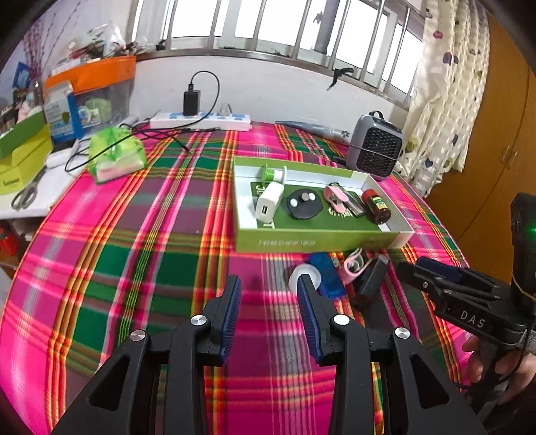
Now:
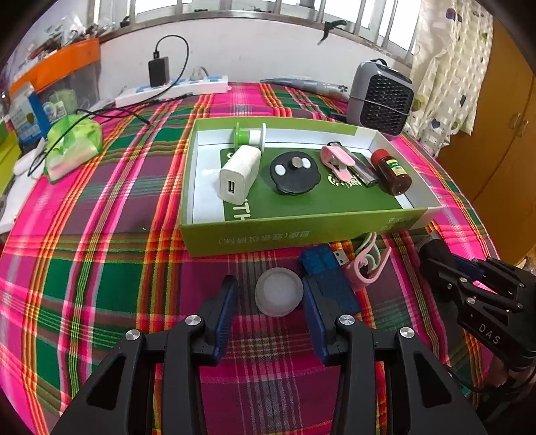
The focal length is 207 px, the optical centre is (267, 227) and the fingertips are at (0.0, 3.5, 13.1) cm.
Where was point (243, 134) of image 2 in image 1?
[269, 172]
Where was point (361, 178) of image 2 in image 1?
[353, 211]
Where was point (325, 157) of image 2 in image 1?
[327, 194]
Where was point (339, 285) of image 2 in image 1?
[333, 279]
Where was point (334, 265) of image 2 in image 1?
[330, 266]
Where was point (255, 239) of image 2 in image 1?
[281, 243]
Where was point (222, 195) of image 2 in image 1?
[256, 215]
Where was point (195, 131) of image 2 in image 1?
[233, 165]
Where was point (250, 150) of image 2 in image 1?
[277, 185]
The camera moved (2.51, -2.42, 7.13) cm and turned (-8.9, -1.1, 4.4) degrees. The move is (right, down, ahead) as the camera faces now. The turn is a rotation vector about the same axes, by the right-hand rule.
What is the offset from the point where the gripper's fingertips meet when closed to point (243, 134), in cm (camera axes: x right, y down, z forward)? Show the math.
In image 1: (269, 172)
Lens distortion: too large to triangulate
Depth ≈ 19.0 cm
Right of the camera ≈ -2.4 cm
Down from the camera ≈ -9.3 cm
Offset = (right, down, depth) - fingertips = (-2.4, -9.3, 19.0) - (0.0, 3.5, 13.1) = (-2.4, -12.8, 5.9) cm
Between the fingers? no
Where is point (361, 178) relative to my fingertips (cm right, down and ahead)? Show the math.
In image 1: (353, 211)
Lens distortion: small
With the camera's turn undone = (353, 211) rotated by (8.9, 1.1, -4.4) degrees = (357, 171)
Shift in y = 171 - 178 = -7 px, too small to triangulate
Depth ≈ 20.3 cm
Right of the camera ≈ 10.2 cm
Down from the camera ≈ -5.3 cm
Offset = (right, down, depth) - fingertips = (10.2, -5.3, 20.3) - (0.0, 3.5, 13.1) = (10.2, -8.8, 7.2) cm
Between the fingers? no
